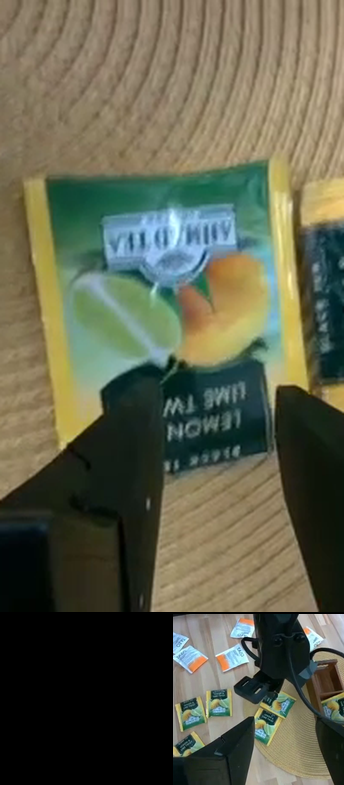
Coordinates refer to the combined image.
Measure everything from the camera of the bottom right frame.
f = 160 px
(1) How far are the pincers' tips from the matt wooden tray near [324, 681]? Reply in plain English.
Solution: Something like 33.6 centimetres.
